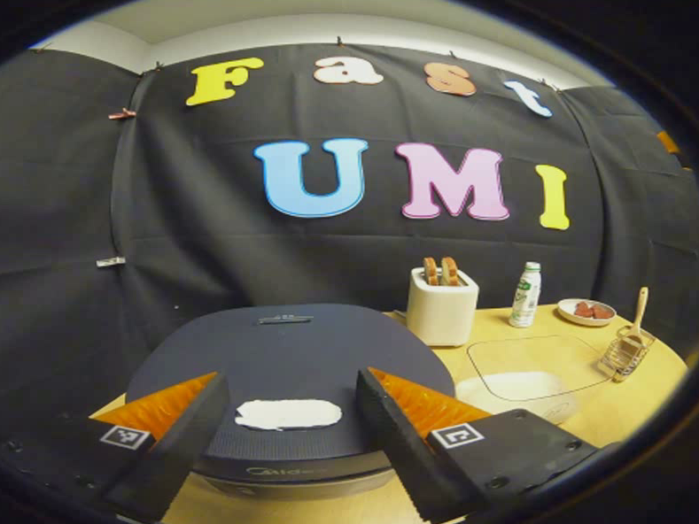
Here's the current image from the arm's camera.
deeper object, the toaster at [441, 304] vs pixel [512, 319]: Pixel [512, 319].
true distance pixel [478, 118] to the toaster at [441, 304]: 73 centimeters.
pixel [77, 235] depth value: 55 centimeters.
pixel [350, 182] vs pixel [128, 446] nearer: Pixel [128, 446].
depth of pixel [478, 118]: 77 centimeters.
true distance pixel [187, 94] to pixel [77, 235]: 66 centimeters.
